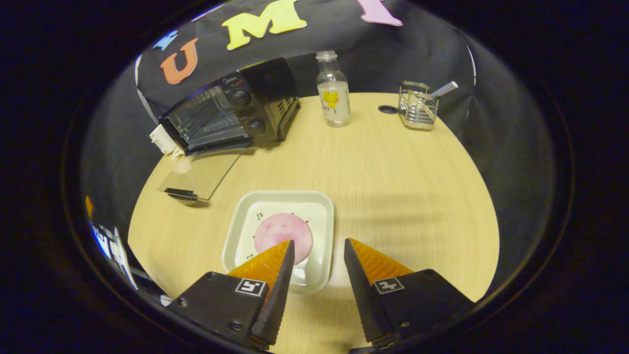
The pink food located at (283, 231) vs the surface at (292, 159): is the first one nearer the camera? Reply YES or NO.
=> YES.
The desk located at (393, 172) closer than 30 cm to the lens? Reply YES or NO.
=> YES.
What's the depth to the surface at (414, 187)?
=> About 19 cm.
Depth reading at the white tray located at (314, 206)?
=> About 20 cm.
What's the camera's distance to the surface at (242, 153)?
=> About 33 cm.
How far from the camera would you say the surface at (212, 225) is?
=> About 21 cm.
